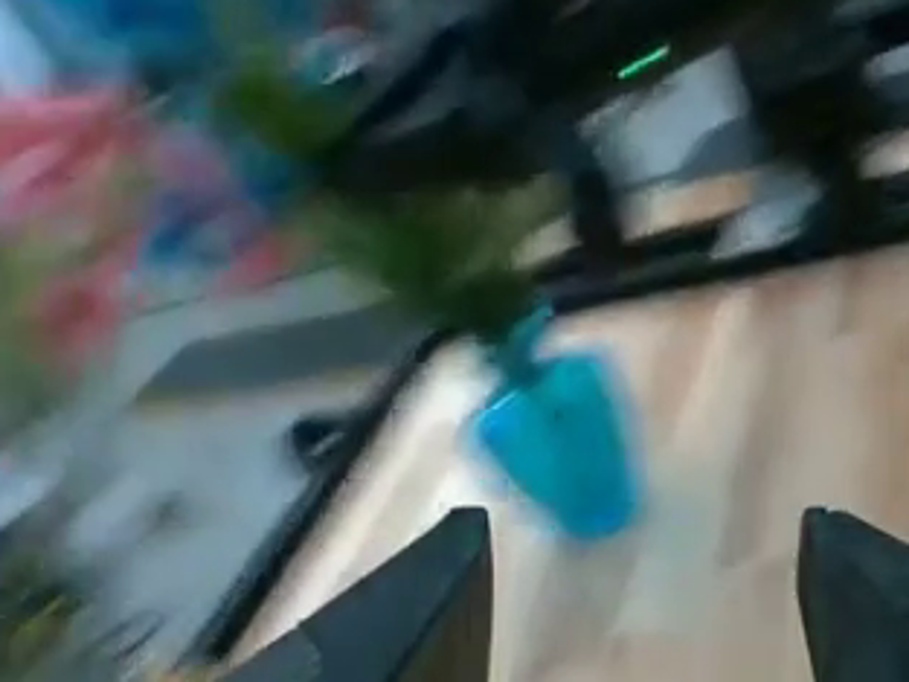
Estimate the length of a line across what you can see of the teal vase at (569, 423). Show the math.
True size ≈ 8.1 cm
Edges: (511, 482), (616, 377)
Apparent size = √((616 - 511)² + (482 - 377)²) = 148 px
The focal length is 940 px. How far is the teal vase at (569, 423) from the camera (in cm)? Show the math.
Depth = focal length · true size / apparent size = 940 · 8.1 / 148 = 51.4 cm
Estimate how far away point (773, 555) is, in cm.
47.1
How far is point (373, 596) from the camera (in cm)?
8.1
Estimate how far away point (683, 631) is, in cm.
45.8
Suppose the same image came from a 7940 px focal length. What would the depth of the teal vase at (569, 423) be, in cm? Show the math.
Depth = focal length · true size / apparent size = 7940 · 8.1 / 148 = 434.6 cm
